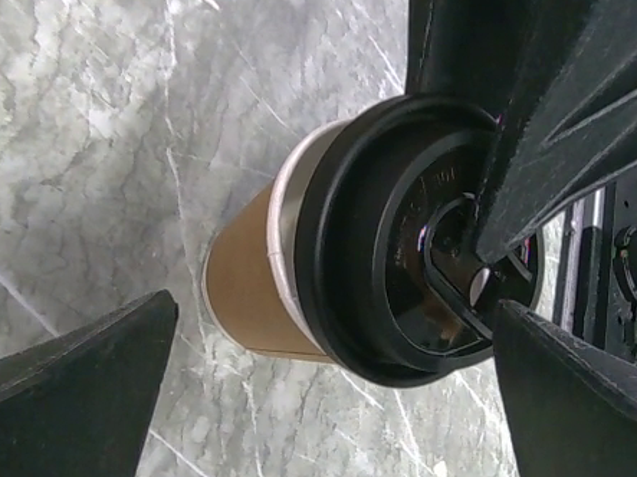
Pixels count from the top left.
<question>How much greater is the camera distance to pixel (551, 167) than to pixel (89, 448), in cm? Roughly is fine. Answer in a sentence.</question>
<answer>It's 3 cm farther away.</answer>
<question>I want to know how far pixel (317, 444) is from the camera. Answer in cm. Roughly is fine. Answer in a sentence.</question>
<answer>That's 26 cm.</answer>
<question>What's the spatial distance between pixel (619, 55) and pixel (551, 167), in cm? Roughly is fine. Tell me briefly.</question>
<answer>About 3 cm apart.</answer>
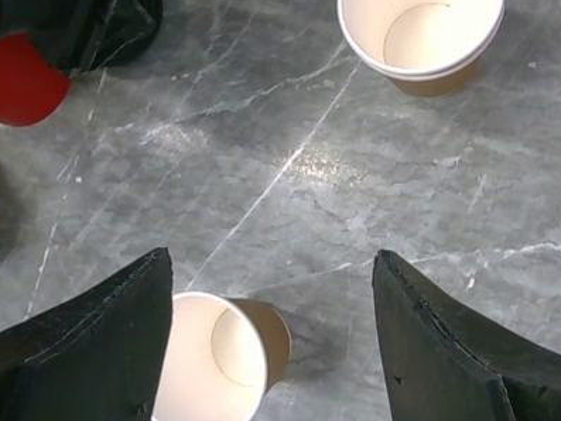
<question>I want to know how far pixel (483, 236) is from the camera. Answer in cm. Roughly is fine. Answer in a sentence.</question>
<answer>That's 37 cm.</answer>
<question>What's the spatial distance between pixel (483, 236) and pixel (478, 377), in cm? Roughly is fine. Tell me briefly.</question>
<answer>About 32 cm apart.</answer>
